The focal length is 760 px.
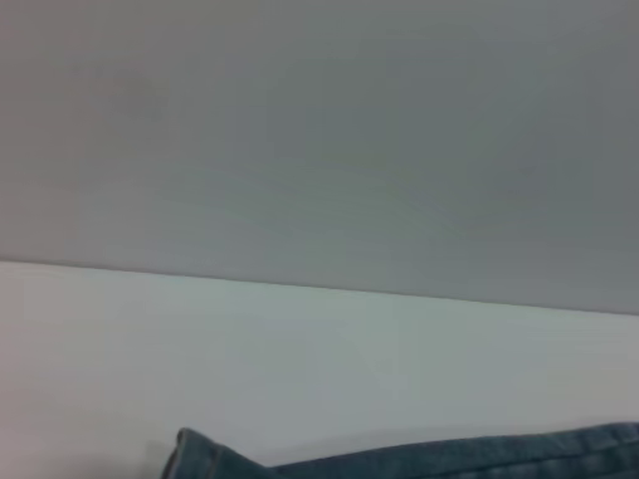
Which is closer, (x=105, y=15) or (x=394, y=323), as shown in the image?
(x=105, y=15)

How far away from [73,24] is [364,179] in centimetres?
13.8

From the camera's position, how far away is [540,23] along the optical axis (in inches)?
11.36

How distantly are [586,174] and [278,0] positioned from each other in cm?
18.2

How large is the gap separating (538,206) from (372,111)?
0.383 ft

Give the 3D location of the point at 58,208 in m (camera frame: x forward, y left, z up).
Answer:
(0.311, 0.107, 0.013)

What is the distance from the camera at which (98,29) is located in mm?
254

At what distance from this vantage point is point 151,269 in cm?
35.2

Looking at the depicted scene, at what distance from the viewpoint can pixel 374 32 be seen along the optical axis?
27.6cm

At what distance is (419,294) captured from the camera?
1.371 feet

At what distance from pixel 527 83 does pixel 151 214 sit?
164 millimetres

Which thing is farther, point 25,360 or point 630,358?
point 630,358

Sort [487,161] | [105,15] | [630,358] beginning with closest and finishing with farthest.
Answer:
[105,15] → [487,161] → [630,358]

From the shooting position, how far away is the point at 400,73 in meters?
0.29

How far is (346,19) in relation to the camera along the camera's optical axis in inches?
10.61

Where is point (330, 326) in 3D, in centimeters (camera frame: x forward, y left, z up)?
(37.9, -0.5, -4.3)

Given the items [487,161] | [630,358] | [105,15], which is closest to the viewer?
[105,15]

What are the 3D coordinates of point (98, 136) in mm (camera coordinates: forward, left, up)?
(288, 84, 39)

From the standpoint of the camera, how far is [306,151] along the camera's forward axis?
12.38 inches

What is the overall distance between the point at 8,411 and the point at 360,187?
0.17 m

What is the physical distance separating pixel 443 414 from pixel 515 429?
40 mm

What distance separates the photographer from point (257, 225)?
344mm

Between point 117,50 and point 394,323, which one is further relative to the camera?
point 394,323
